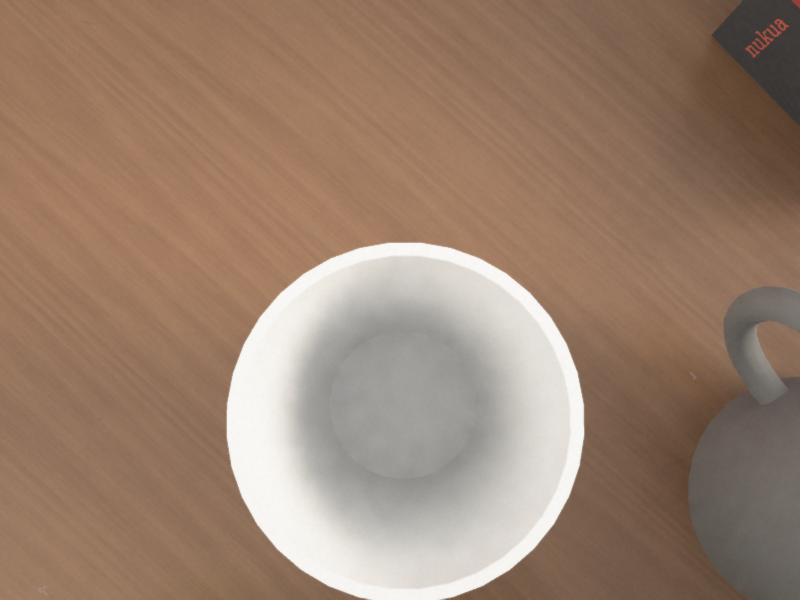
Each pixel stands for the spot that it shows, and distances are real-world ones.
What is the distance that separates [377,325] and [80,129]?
0.13 metres

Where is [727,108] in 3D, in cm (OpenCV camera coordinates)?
(12.0, -7.0, 31.3)

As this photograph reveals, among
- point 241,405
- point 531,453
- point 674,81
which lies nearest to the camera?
point 241,405

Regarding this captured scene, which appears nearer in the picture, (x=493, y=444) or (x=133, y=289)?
(x=493, y=444)

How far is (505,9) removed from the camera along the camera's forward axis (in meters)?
0.32

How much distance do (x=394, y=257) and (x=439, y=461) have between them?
0.388 ft

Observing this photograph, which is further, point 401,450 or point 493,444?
point 401,450

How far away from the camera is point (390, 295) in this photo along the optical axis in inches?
9.53

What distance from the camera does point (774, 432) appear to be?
251 millimetres

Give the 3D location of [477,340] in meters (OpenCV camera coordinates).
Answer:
(0.024, 0.012, 0.261)

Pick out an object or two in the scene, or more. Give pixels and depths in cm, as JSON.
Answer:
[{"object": "cup", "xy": [405, 422], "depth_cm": 29.9}]

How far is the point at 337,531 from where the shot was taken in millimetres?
221

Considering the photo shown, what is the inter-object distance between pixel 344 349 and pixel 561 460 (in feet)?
0.35

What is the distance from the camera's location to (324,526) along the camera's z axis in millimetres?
219

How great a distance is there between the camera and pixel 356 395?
0.30 metres

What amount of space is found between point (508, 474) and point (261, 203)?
0.14m

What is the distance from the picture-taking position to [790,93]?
30.2 centimetres

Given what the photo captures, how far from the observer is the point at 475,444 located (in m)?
0.28
